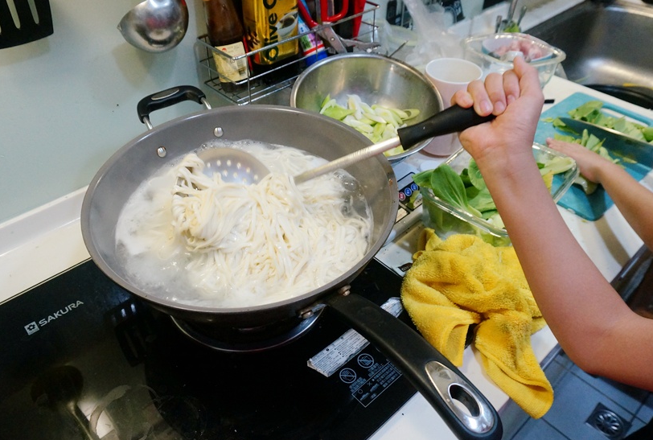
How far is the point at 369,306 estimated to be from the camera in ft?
1.98

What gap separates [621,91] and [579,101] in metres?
0.42

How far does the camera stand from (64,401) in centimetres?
68

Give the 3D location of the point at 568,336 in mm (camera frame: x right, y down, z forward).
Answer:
(377, 182, 693)

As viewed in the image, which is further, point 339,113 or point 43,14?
point 339,113

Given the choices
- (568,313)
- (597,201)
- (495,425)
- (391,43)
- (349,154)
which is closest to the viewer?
(495,425)

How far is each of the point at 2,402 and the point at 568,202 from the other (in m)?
1.23

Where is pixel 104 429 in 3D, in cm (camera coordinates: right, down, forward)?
(-34, 32, 65)

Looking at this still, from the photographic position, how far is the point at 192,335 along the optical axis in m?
0.78

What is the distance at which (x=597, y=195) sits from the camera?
109 cm

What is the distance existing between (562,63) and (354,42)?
50.7 inches

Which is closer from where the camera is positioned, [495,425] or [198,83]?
[495,425]

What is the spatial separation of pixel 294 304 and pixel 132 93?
2.42 ft

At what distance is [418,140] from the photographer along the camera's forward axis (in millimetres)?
759

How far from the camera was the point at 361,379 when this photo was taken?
74 centimetres

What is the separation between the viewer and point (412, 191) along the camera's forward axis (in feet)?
3.48

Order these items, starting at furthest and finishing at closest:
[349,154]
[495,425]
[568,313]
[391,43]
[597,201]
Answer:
[391,43] → [597,201] → [349,154] → [568,313] → [495,425]

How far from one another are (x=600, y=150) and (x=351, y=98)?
679 millimetres

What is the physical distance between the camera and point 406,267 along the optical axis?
922 mm

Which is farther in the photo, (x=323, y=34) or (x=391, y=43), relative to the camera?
(x=391, y=43)

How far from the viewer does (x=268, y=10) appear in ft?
3.25

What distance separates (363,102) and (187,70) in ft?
1.54

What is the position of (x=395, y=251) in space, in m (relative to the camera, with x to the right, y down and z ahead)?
(0.15, 0.07, 0.97)
